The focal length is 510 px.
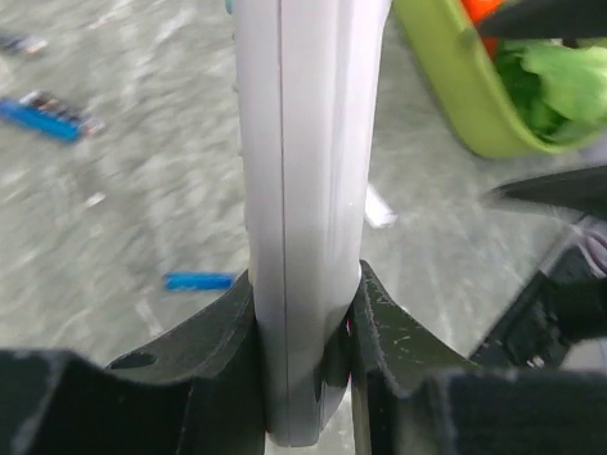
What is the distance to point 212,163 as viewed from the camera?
35.4 centimetres

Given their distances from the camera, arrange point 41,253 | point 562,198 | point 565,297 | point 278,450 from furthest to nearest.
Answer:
point 565,297, point 278,450, point 41,253, point 562,198

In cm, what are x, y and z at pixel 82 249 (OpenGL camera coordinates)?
(-12.5, -1.3, -29.4)

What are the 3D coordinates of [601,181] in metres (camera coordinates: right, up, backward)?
(0.100, 0.015, -0.162)

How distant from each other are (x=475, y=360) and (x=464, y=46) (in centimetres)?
28.2

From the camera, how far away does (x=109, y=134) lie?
1.050 ft

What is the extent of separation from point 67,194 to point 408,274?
0.27 metres

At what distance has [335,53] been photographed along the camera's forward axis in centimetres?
6.2

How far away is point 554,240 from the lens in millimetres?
565

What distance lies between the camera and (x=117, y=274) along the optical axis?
30.0cm

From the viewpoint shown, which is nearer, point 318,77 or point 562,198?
point 318,77

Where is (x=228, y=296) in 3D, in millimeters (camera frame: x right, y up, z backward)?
(-16, -15, -113)

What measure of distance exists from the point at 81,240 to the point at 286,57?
0.27 meters

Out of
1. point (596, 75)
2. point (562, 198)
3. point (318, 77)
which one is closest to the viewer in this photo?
point (318, 77)

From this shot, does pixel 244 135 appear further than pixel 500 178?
No

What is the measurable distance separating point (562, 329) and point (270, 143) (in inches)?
20.08

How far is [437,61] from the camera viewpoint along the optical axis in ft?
1.57

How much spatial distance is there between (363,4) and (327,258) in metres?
0.04

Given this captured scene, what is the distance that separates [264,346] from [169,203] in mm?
244

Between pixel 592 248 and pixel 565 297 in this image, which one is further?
pixel 592 248

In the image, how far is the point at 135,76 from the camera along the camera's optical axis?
1.114ft

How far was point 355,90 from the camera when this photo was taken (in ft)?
0.23

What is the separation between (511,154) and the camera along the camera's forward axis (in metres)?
0.49
